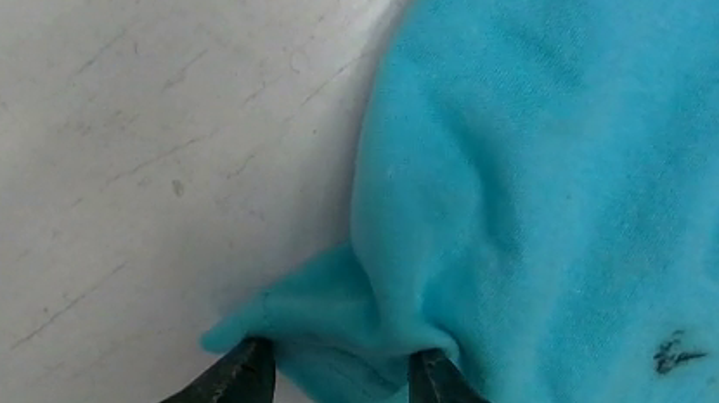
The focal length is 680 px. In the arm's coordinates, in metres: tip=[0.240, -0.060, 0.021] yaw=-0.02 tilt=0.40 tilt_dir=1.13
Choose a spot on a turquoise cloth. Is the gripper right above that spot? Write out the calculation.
Turquoise cloth: at (643, 187)
Where the gripper would land: (336, 348)
Gap right in the picture: about 0.067 m
Gap up in the picture: about 0.033 m
Picture right, in the arm's axes = (cos(yaw), sin(yaw)) = (cos(-0.02), sin(-0.02)) = (1.000, -0.020)
Picture up, in the arm's axes = (-sin(yaw), cos(yaw)) = (0.020, 1.000)
Move = gap right * picture right + gap up * picture up = 0.067 * (1.000, -0.020) + 0.033 * (0.020, 1.000) = (0.068, 0.032) m
Target = tip + move = (0.240, -0.060) + (0.068, 0.032) = (0.308, -0.028) m
Distance to move = sqrt(0.068^2 + 0.032^2) = 0.075 m
Lined up (within 0.02 m)? 0.075 >= 0.02, so no
